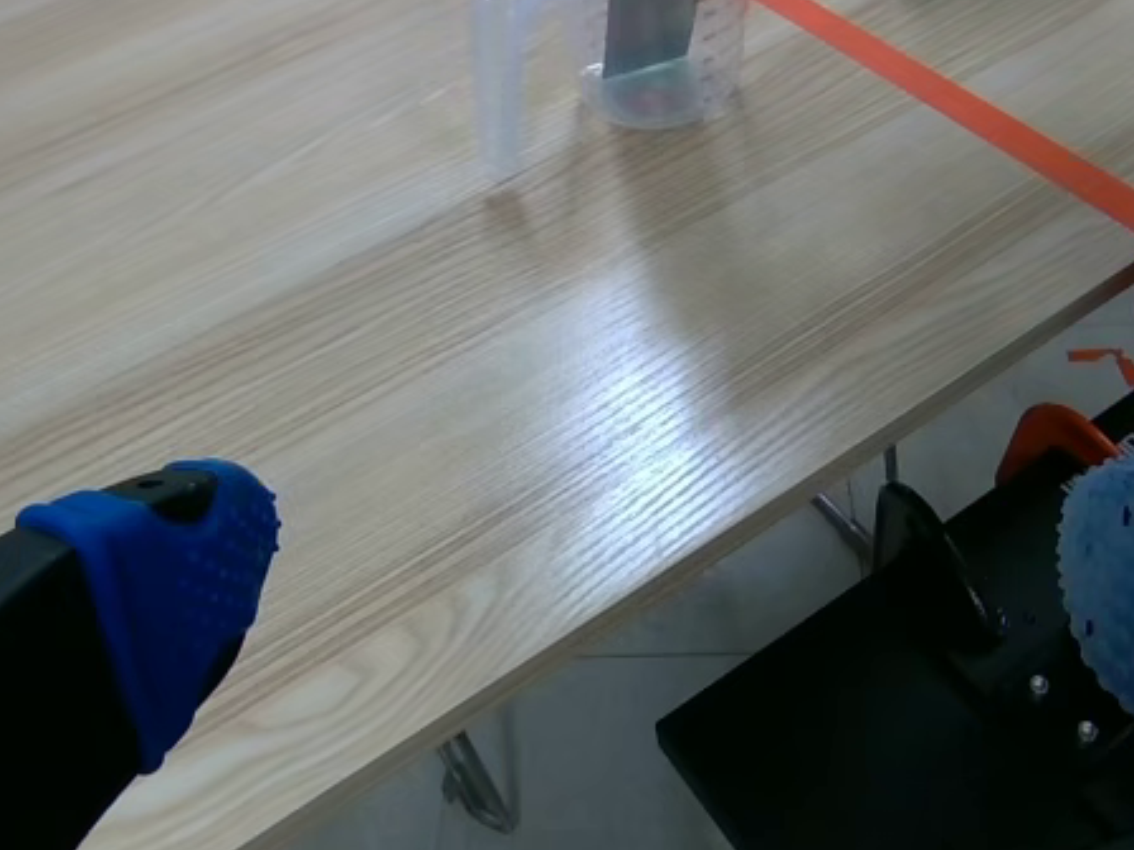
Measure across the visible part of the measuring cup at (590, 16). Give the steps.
True size ≈ 11.3 cm
Opposite edges: (475, 26), (748, 4)
Size in the image = sqrt((748 - 475)^2 + (26 - 4)^2) = 274 px
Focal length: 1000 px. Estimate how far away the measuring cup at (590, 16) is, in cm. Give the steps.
Distance = focal length * true size / size in the image = 1000 * 11.3 / 274 = 41.2 cm
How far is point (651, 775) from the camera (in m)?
1.00
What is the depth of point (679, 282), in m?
0.39
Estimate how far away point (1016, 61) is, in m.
0.45
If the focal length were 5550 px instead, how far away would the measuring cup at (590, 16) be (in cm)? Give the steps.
Distance = focal length * true size / size in the image = 5550 * 11.3 / 274 = 228.9 cm
